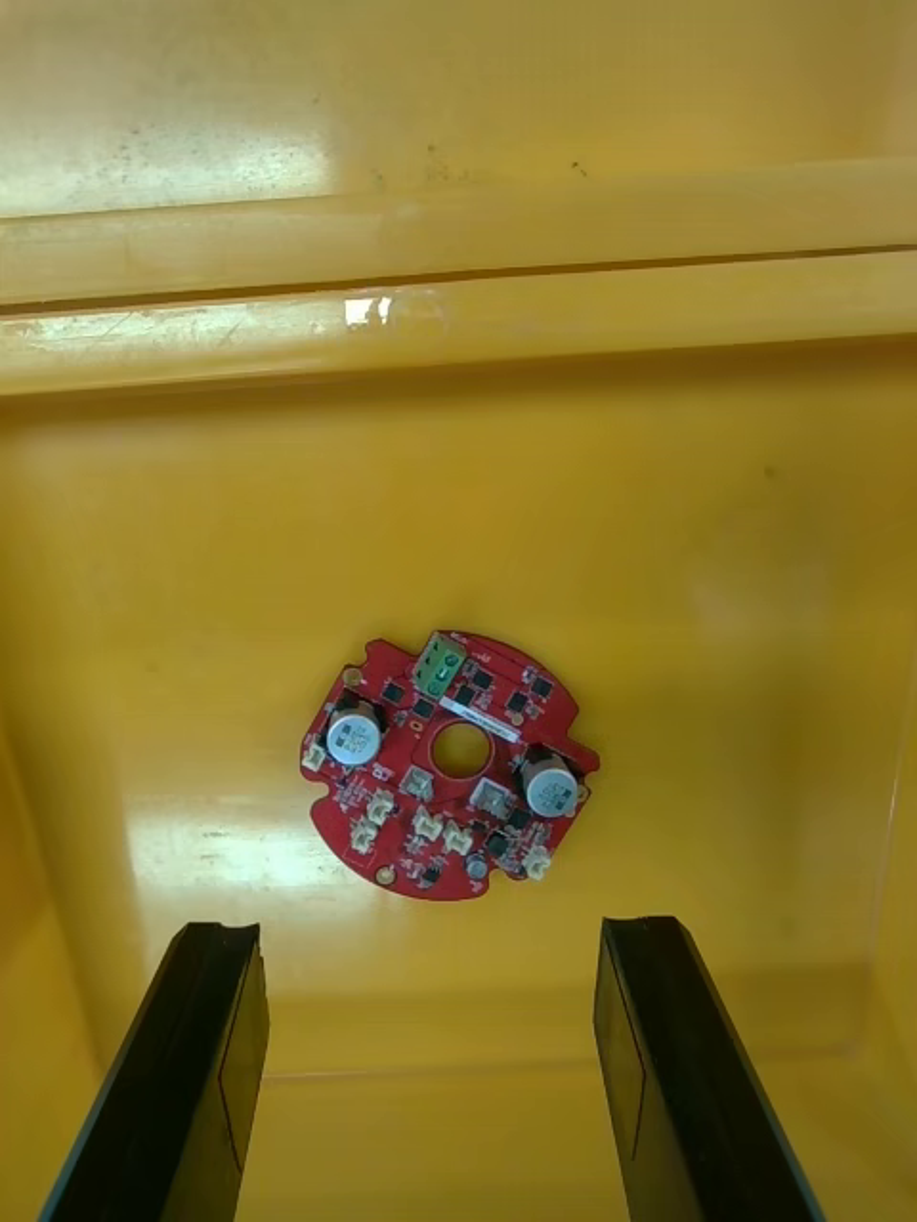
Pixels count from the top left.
The width across the board at (447, 764) works out to 9.0 cm.
The board at (447, 764) has a depth from the camera of 24.4 cm.
